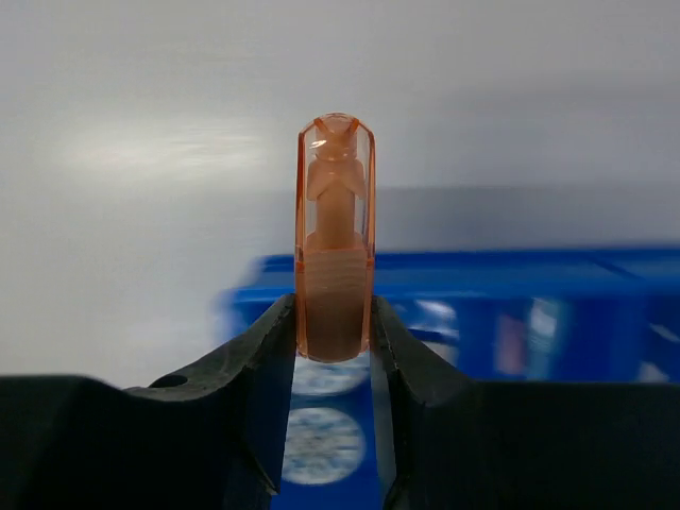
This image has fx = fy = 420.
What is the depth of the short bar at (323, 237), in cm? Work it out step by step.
Actual size ≈ 2.4 cm
Edge pixels: (295, 237), (374, 237)
Size in pixels = 374 - 295 = 79 px
Distance from the camera = focal length · actual size / size in pixels = 420 · 2.4 / 79 = 12.8 cm
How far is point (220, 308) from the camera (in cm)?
32.6
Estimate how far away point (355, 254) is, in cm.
12.5
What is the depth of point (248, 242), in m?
0.314
